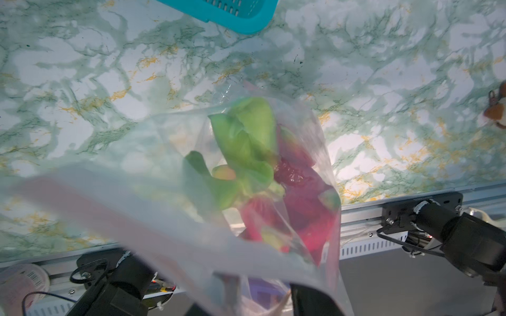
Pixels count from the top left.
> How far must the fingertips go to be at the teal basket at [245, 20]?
~8.0 in
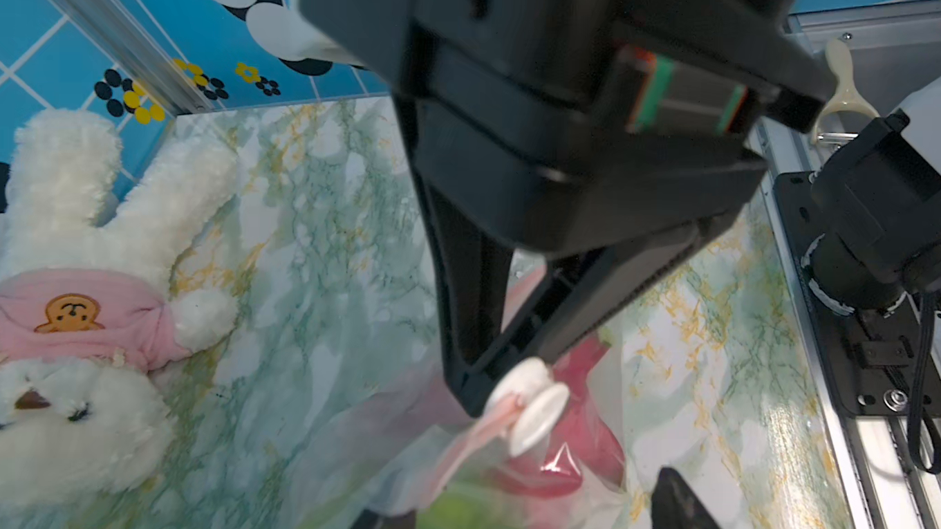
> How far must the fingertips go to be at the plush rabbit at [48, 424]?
~16.3 in
